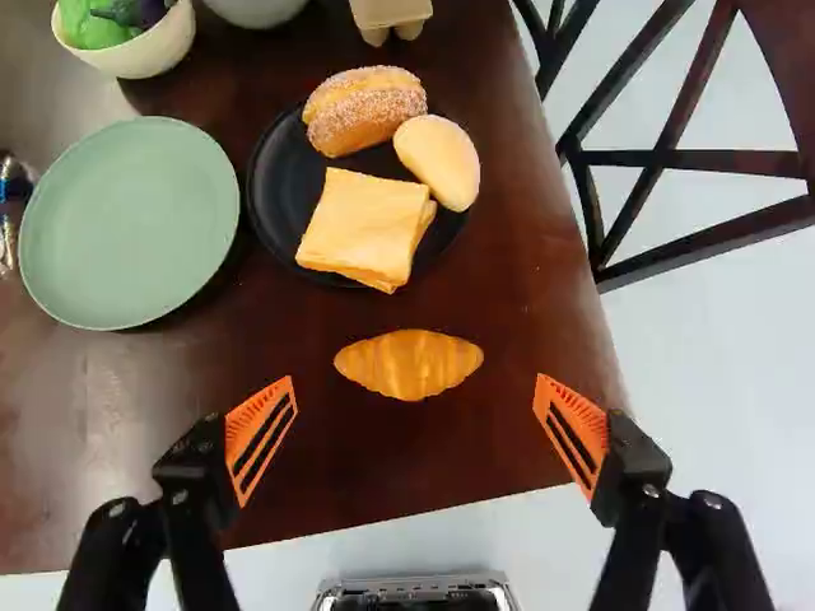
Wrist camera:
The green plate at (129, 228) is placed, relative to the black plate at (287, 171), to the left in this shot.
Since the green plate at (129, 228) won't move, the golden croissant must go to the left in the image to meet it.
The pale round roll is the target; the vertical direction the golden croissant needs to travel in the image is up.
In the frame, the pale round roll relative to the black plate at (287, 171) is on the right.
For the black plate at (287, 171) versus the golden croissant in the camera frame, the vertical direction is up.
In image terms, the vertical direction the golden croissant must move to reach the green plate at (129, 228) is up.
